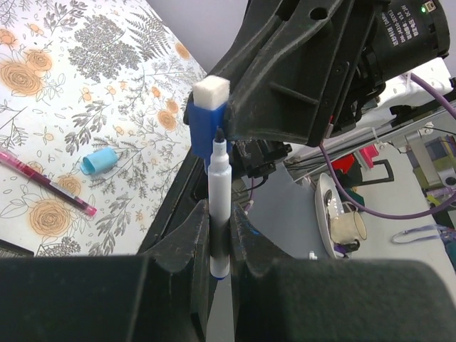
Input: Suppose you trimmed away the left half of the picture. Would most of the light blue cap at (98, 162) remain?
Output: no
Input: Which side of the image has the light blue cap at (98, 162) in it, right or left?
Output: left
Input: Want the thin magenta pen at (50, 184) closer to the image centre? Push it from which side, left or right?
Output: left
